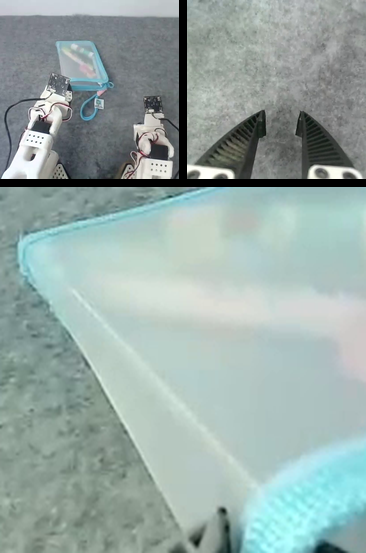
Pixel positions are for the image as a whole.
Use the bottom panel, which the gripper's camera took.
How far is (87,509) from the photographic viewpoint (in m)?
0.23

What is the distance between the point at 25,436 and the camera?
248mm

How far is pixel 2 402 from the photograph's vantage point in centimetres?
25.9

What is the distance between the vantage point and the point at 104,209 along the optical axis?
308 mm

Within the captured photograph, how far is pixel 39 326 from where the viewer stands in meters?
0.28

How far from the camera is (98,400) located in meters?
0.25

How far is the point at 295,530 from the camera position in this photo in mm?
115

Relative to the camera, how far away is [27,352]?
0.884 ft

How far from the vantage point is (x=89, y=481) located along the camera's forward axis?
0.756 feet
